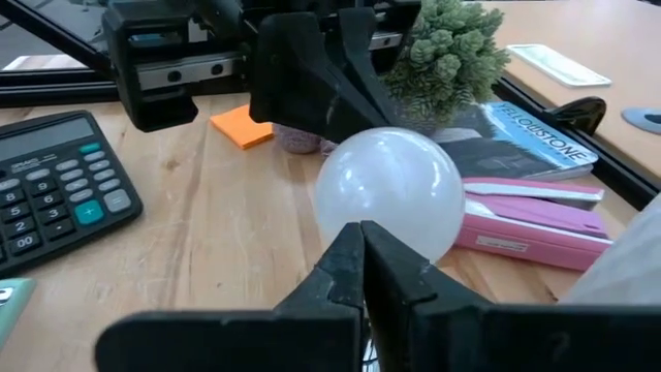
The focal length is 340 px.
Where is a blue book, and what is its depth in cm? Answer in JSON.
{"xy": [499, 144], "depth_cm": 37.7}
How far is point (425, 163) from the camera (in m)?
0.124
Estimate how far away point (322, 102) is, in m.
0.165
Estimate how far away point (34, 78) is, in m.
0.447
